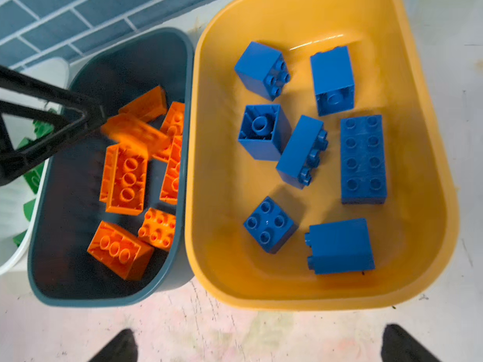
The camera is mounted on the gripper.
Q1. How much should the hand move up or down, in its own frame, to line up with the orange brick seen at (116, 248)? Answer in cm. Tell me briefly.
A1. Shift 8.2 centimetres down.

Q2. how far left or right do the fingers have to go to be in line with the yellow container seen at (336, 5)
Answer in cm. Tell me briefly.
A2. Around 7.6 centimetres right.

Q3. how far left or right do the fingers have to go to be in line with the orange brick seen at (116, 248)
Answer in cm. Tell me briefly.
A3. Around 13.9 centimetres left.

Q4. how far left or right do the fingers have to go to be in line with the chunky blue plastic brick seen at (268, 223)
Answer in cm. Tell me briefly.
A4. Around 1.3 centimetres right.

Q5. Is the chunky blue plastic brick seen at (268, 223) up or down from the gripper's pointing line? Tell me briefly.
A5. It's down in the gripper's frame.

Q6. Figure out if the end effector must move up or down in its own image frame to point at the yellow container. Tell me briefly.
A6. The gripper should go up.

